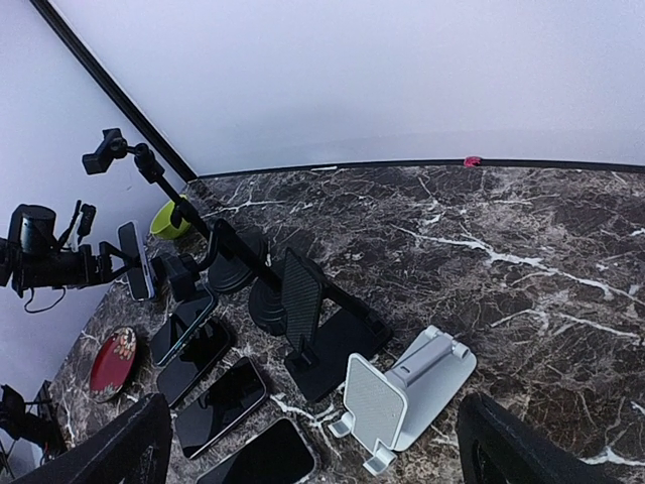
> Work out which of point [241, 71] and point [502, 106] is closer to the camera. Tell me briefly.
Checking point [241, 71] against point [502, 106], the one with less depth is point [502, 106].
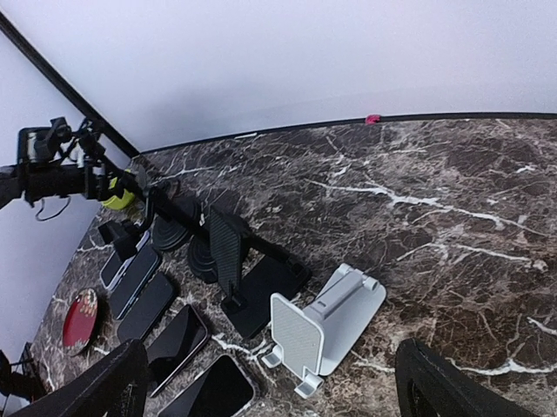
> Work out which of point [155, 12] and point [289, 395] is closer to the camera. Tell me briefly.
Checking point [155, 12] against point [289, 395], the one with less depth is point [289, 395].
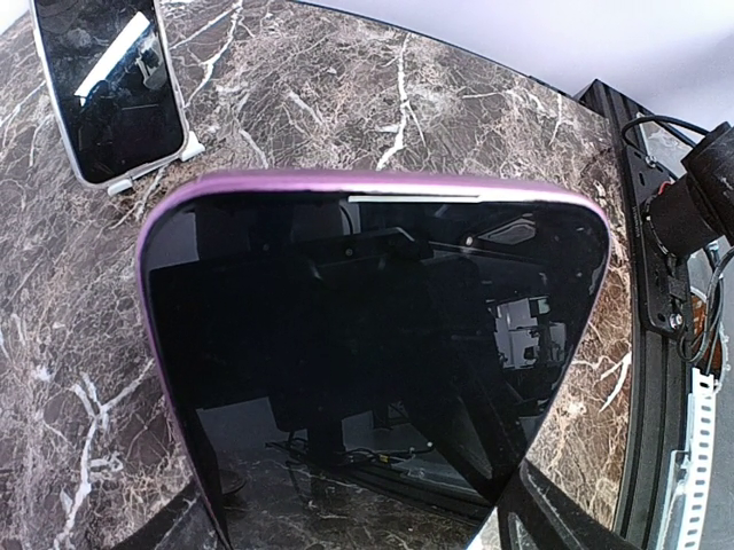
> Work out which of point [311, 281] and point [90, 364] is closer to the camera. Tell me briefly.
Checking point [311, 281] against point [90, 364], the one with less depth is point [311, 281].
